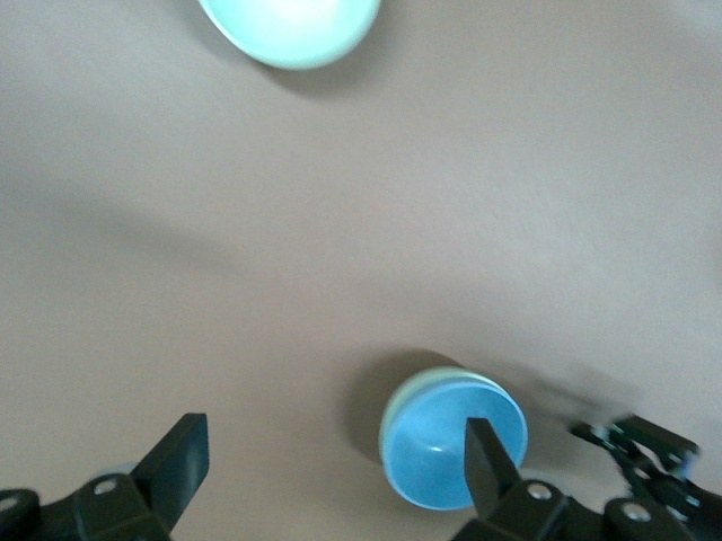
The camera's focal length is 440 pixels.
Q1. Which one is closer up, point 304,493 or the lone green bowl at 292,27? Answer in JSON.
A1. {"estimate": "lone green bowl at 292,27"}

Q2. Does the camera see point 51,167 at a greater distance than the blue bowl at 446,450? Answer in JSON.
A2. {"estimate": false}

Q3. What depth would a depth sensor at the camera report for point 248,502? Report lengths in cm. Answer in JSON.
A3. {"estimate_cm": 46.1}

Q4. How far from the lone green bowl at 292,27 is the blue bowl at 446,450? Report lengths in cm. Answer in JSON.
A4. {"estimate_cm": 42.0}

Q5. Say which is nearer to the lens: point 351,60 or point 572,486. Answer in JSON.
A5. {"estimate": "point 351,60"}

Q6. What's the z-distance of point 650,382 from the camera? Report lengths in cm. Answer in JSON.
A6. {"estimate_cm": 48.5}

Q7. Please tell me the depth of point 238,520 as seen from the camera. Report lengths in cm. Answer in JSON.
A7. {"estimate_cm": 46.5}

